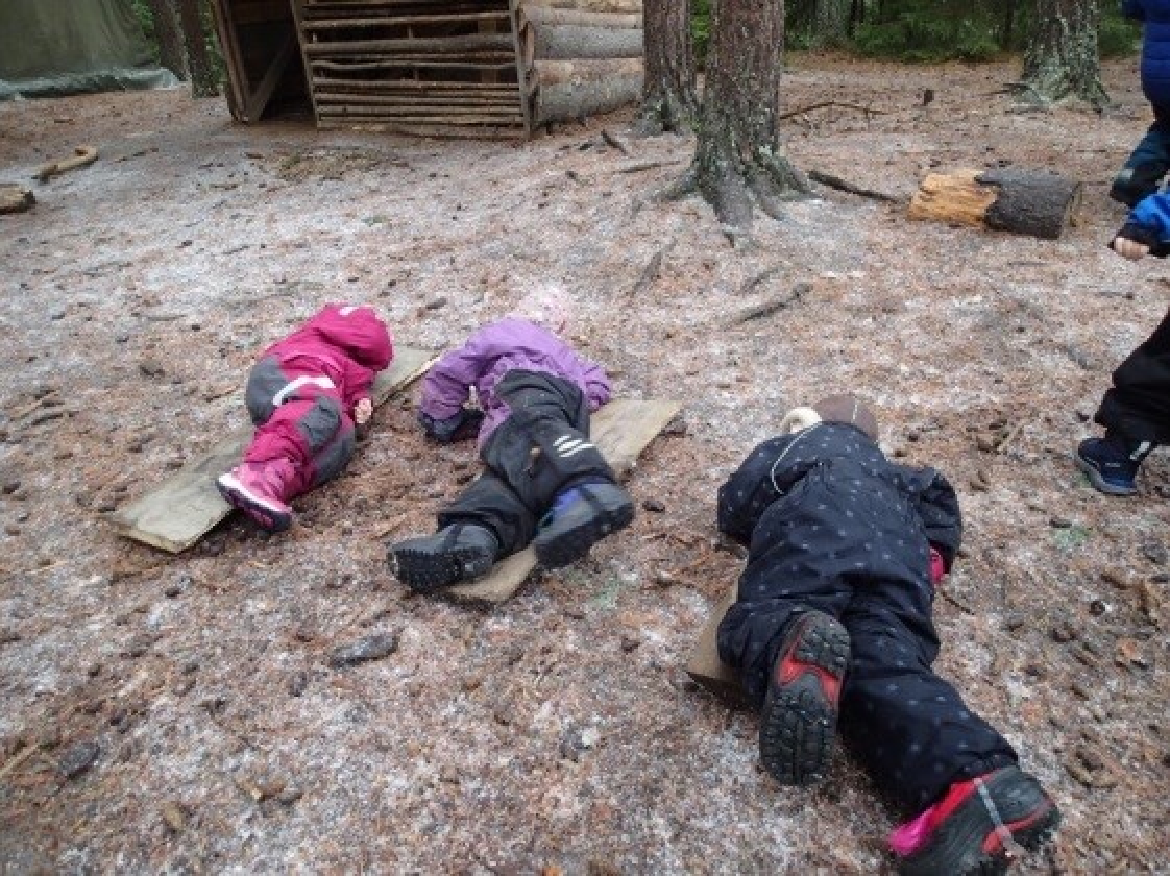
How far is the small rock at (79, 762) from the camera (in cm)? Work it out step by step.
Edge pixels: (61, 776), (95, 741)
Physical size ≈ 15.8 cm
Size in pixels = √((95 − 61)² + (776 − 741)²) = 49 px
Focal length ≈ 820 px
Depth = focal length × physical size ÷ size in pixels = 820 × 15.8 ÷ 49 = 264.4 cm
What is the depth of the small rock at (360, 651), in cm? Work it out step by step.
Edge pixels: (329, 662), (399, 638)
Physical size ≈ 27.1 cm
Size in pixels = √((399 − 329)² + (662 − 638)²) = 74 px
Depth = focal length × physical size ÷ size in pixels = 820 × 27.1 ÷ 74 = 300.3 cm
